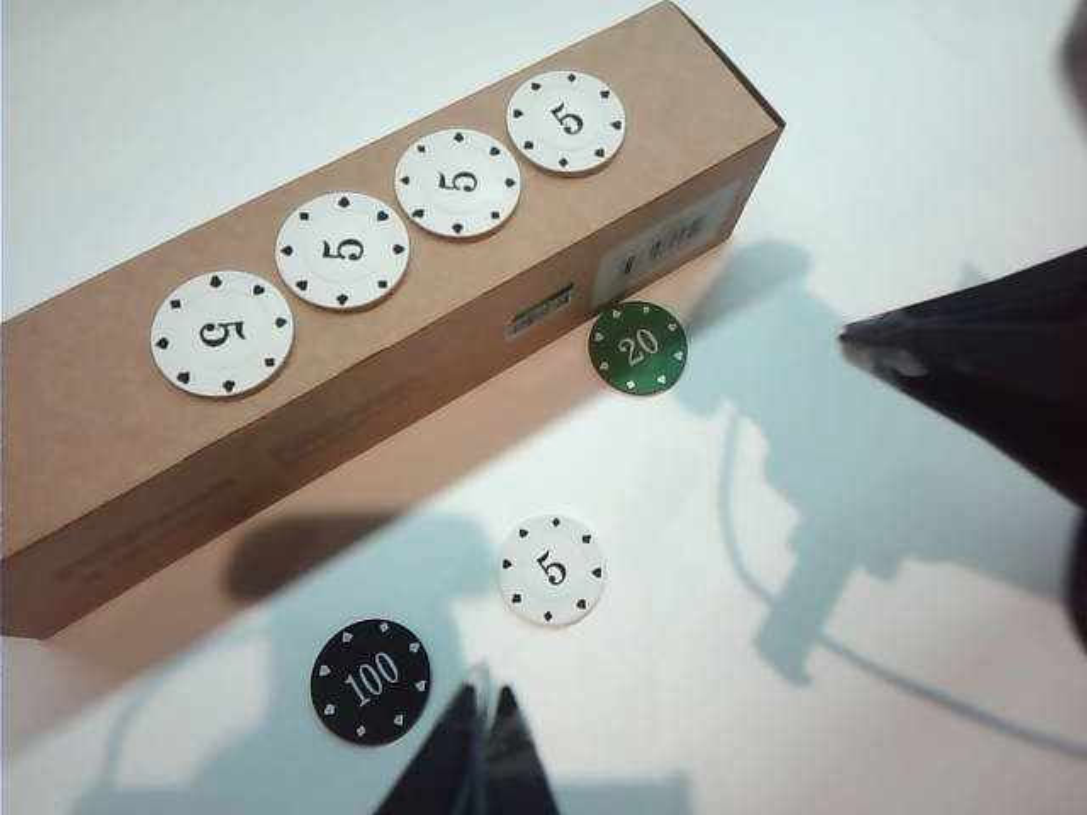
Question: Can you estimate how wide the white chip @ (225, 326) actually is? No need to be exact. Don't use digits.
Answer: thirty-eight millimetres

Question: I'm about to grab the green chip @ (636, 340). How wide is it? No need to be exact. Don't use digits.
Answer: thirty-seven millimetres

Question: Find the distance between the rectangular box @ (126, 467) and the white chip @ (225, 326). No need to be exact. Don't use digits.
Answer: forty-six millimetres

